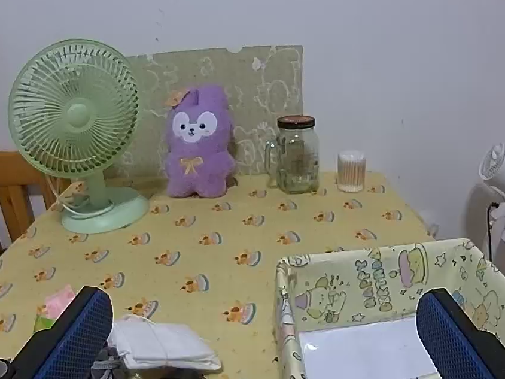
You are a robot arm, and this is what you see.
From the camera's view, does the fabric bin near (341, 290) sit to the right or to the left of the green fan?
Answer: right
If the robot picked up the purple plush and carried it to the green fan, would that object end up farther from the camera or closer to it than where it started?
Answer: closer
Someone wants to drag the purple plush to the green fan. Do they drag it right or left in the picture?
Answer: left
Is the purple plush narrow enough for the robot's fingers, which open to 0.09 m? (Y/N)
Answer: N
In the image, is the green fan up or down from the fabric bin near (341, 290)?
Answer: up
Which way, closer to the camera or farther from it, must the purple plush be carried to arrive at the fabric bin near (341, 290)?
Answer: closer
